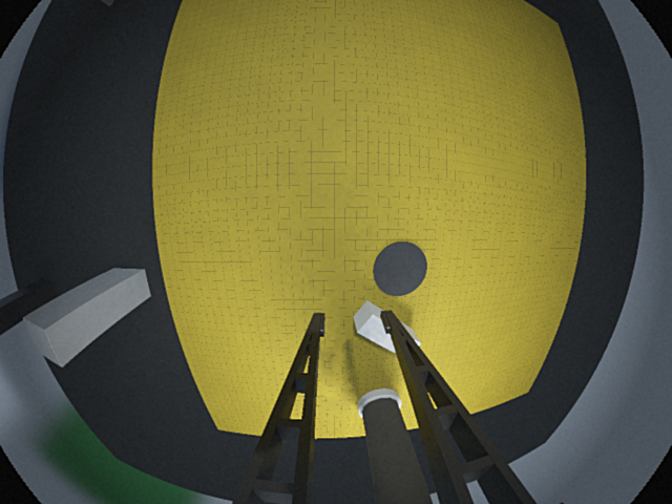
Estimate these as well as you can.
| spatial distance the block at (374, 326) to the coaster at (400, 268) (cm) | 9.5 |
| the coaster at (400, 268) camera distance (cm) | 35.4 |
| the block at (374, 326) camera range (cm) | 32.9 |
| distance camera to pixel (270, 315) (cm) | 36.5 |
